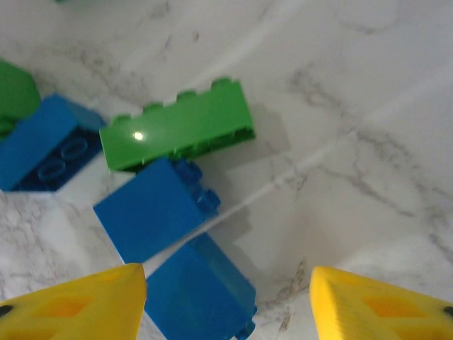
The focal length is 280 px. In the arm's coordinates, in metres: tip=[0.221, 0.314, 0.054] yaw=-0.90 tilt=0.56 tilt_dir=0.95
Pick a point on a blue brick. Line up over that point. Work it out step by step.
Blue brick: pixel (202, 292)
Going straight down, the gripper lands at: (243, 255)
Gap right in the image ≈ -0.012 m
Gap up in the image ≈ -0.008 m
Image right, in the arm's axes = (cos(yaw), sin(yaw)) = (cos(-0.90), sin(-0.90)) = (0.622, -0.783)
Image up, in the arm's axes = (-sin(yaw), cos(yaw)) = (0.783, 0.622)
Move = gap right × image right + gap up × image up = -0.012 × (0.622, -0.783) + (-0.008) × (0.783, 0.622) = (-0.014, 0.004) m
Goal = tip + move = (0.221, 0.314) + (-0.014, 0.004) = (0.207, 0.318) m
Distance to move = √((-0.014)² + 0.004²) = 0.015 m
Lined up before moving (within 0.02 m)? 0.015 < 0.02, so yes
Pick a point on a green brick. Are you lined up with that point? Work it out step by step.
Green brick: pixel (177, 132)
Going straight down, the gripper lands at: (243, 255)
Gap right in the image ≈ -0.023 m
Gap up in the image ≈ 0.054 m
Image right, in the arm's axes = (cos(yaw), sin(yaw)) = (cos(-0.90), sin(-0.90)) = (0.622, -0.783)
Image up, in the arm's axes = (-sin(yaw), cos(yaw)) = (0.783, 0.622)
Move = gap right × image right + gap up × image up = -0.023 × (0.622, -0.783) + 0.054 × (0.783, 0.622) = (0.028, 0.052) m
Goal = tip + move = (0.221, 0.314) + (0.028, 0.052) = (0.249, 0.366) m
Distance to move = √(0.028² + 0.052²) = 0.059 m
Lined up (within 0.02 m)? 0.059 ≥ 0.02, so no
